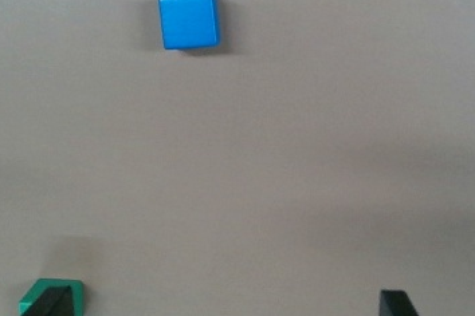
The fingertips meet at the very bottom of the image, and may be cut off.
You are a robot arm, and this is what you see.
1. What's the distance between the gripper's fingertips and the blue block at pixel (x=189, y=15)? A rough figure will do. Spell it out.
Thirty-five centimetres
